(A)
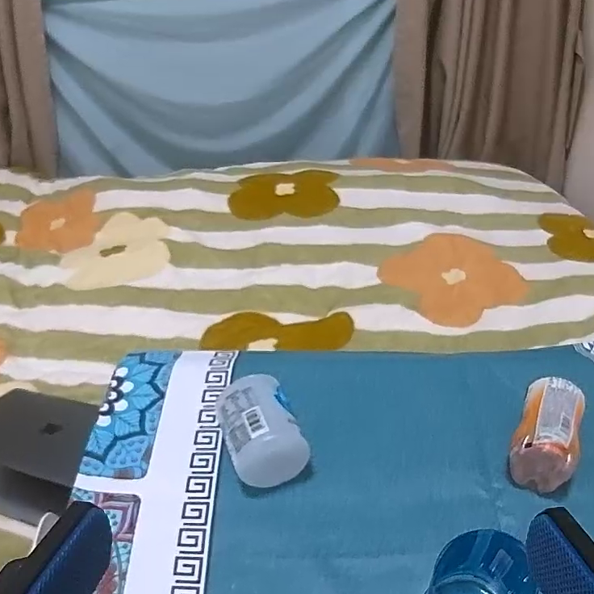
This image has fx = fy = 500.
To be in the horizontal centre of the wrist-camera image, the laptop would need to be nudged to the right.
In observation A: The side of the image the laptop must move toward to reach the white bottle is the right.
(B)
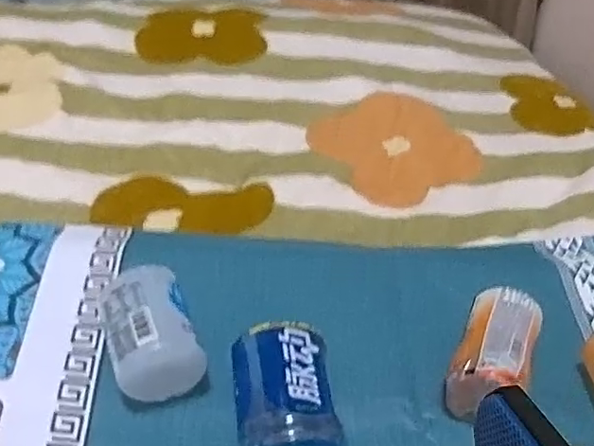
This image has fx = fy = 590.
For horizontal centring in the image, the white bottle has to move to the right.
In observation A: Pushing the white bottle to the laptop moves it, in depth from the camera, farther
